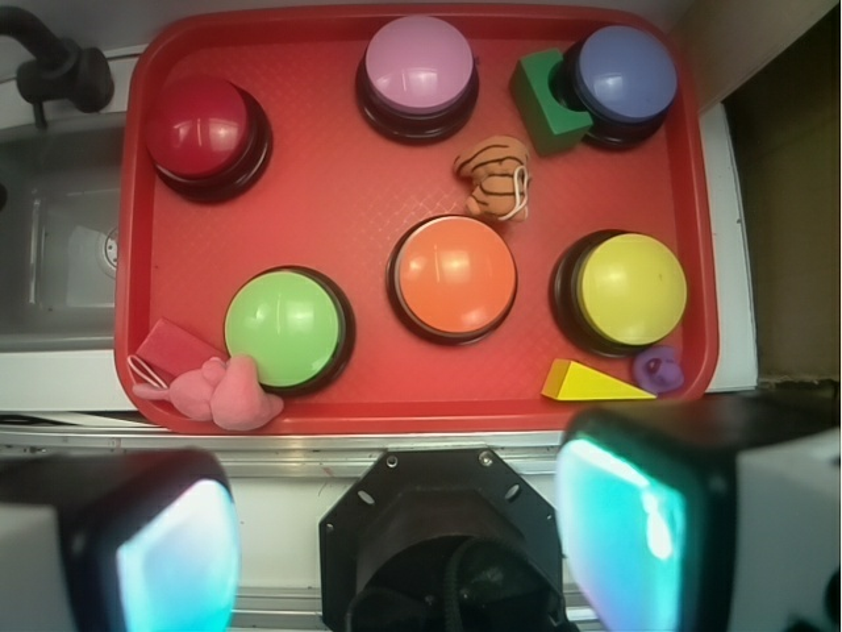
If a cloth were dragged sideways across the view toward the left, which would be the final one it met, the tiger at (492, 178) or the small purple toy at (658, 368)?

the tiger

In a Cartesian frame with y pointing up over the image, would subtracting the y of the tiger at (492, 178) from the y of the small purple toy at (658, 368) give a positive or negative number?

negative

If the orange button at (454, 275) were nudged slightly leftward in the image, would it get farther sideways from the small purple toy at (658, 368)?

yes

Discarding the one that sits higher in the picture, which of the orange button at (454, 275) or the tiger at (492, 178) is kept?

the orange button

